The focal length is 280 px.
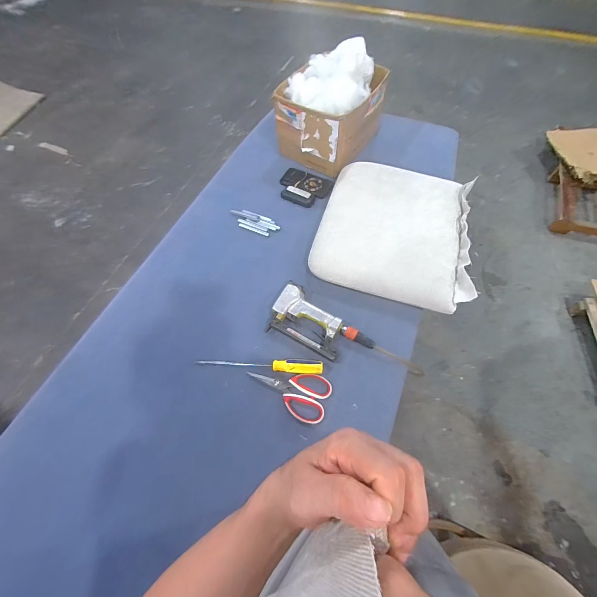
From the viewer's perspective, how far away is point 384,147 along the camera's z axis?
3.252 feet

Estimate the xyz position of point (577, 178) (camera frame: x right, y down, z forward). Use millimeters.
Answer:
(1710, -734, 1702)

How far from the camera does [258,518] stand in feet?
0.836

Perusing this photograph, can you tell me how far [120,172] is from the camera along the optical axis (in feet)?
6.660

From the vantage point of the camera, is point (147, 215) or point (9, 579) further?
point (147, 215)

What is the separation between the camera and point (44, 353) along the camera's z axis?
4.681 ft

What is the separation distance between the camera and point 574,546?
3.309 feet

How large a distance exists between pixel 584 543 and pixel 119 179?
10.118 feet

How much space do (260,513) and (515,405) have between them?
140.3 cm

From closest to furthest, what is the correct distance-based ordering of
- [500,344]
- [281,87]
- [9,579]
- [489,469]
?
[9,579] → [281,87] → [489,469] → [500,344]

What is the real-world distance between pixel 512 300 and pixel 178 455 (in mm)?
1599

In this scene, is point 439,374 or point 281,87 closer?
point 281,87

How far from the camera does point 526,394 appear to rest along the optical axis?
1243 mm

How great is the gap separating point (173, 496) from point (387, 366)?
20.16 inches

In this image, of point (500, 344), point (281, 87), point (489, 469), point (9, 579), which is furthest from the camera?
point (500, 344)

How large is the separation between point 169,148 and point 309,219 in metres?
1.931

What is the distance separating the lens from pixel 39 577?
1.648 feet

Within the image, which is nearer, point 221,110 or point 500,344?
point 500,344

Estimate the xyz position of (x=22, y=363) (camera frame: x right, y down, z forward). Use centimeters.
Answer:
(-138.2, 32.5, 139.2)

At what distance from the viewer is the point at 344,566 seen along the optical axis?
0.181m

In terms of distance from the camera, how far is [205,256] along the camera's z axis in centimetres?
78.3

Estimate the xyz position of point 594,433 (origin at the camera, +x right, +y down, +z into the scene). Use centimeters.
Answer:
(123.4, 56.3, 116.1)

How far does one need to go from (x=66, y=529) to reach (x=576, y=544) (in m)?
1.591
